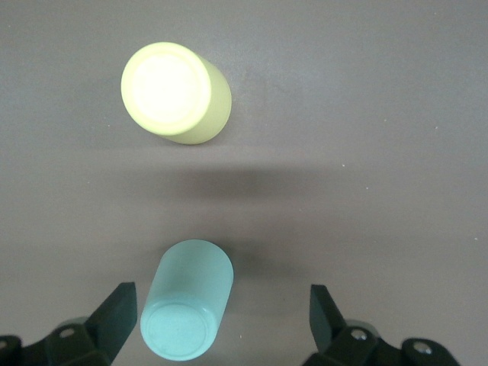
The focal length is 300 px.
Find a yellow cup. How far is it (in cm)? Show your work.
Position in the image: (177, 95)
Endpoints: (153, 132), (199, 55)
Size in the image = √((199 − 153)² + (132 − 55)²) = 90 px
Real size ≈ 5.5 cm
Distance from the camera = focal length × real size / size in the image = 300 × 5.5 / 90 = 18.3 cm
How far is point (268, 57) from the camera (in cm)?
25.6
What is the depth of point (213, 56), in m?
0.26
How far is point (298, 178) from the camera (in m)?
0.28
